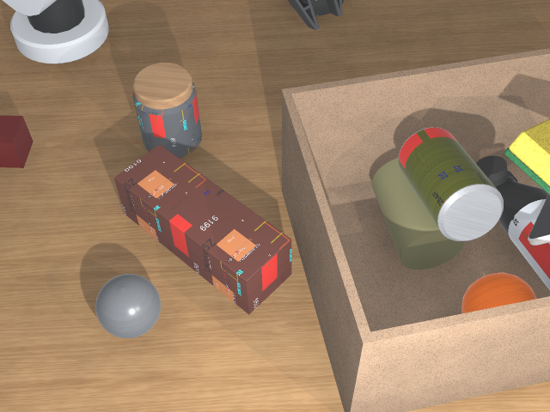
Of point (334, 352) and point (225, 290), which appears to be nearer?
point (334, 352)

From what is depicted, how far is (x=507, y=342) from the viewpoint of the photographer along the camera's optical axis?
2.007ft

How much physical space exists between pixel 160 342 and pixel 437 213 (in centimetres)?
31.7

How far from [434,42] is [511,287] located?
1.565ft

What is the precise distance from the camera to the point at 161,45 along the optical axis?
1.046m

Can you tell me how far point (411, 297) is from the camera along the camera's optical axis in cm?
77.1

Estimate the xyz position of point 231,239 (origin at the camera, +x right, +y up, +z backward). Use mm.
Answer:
(-46, -36, -740)

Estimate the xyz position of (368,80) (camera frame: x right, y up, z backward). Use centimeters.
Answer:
(9.8, 13.3, -74.2)

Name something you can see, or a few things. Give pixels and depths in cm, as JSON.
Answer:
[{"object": "cap", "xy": [494, 169], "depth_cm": 81.0}, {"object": "box", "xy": [205, 227], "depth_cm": 75.0}]

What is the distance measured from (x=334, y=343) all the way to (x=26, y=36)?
0.647 meters

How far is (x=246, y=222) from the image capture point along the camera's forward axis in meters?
0.754

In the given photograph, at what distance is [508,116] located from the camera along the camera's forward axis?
2.734 feet

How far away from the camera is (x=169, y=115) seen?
838 mm

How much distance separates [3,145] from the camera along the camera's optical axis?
0.866m

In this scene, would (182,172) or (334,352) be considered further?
(182,172)

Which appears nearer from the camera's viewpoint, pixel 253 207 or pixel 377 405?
pixel 377 405

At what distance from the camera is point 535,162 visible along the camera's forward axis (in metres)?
0.654

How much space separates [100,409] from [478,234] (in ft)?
1.343
